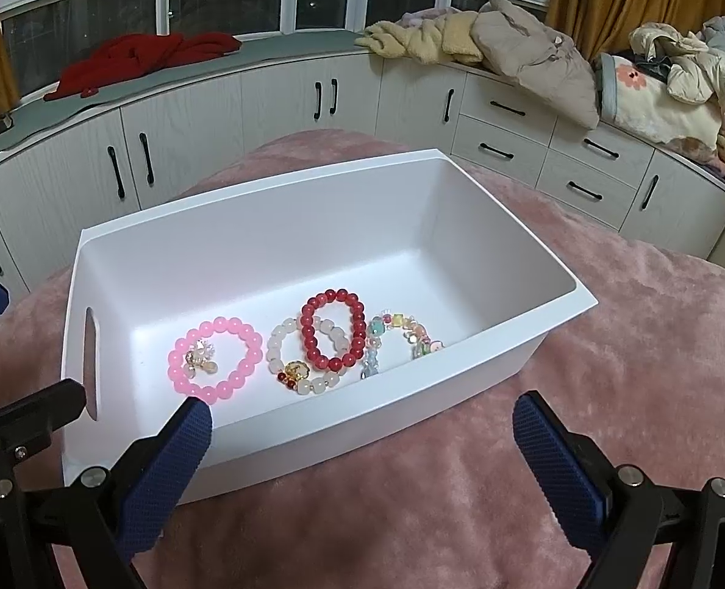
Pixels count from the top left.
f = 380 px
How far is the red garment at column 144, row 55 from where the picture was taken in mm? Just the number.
744
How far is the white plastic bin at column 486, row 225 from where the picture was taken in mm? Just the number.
265
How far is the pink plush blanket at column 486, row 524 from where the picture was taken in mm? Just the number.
191
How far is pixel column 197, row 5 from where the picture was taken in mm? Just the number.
1082
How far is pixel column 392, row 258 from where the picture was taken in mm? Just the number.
346
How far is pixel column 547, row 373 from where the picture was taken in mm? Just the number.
265
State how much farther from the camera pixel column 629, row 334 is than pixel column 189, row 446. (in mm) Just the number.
190
